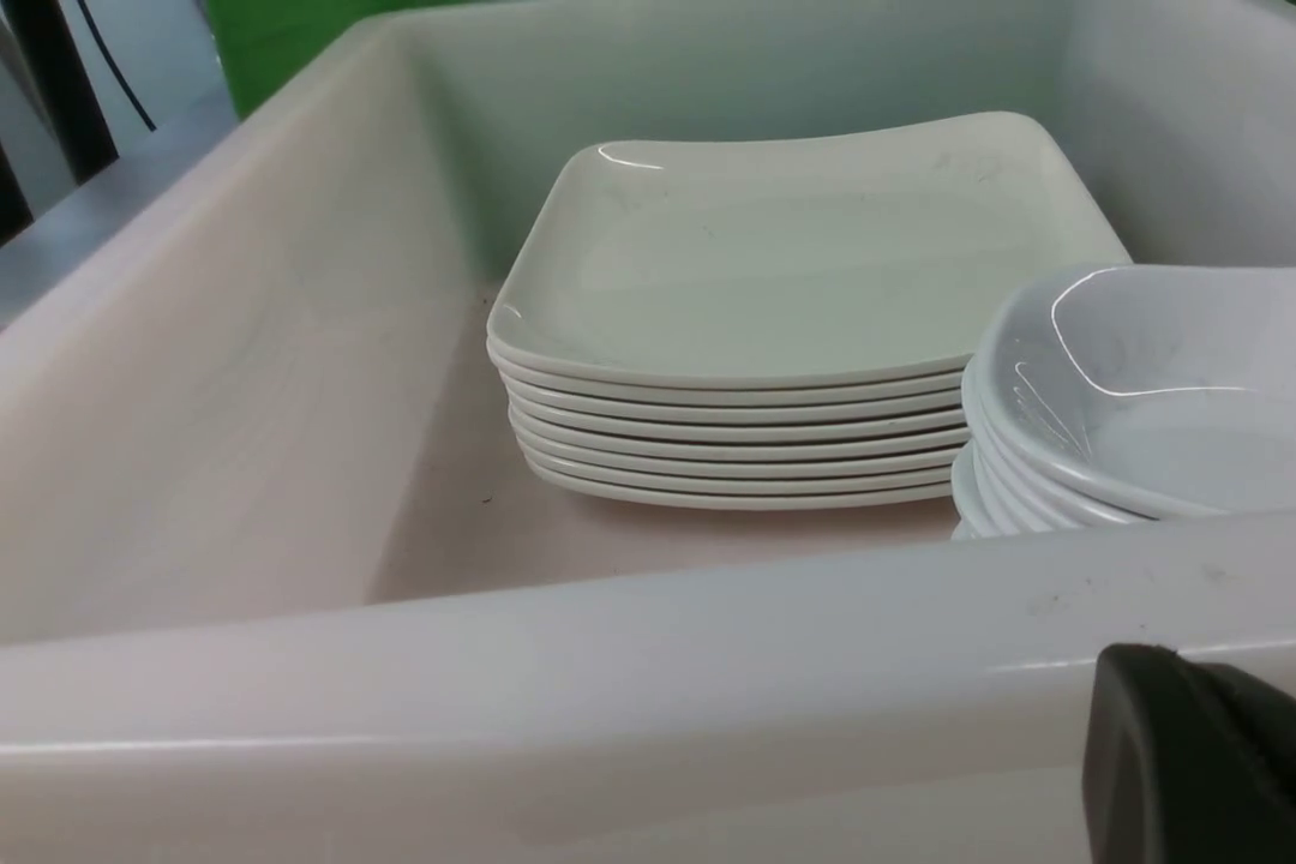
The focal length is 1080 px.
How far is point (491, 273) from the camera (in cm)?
59.9
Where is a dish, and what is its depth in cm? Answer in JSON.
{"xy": [843, 247], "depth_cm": 46.7}
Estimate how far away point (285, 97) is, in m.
0.42
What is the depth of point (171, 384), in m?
0.29
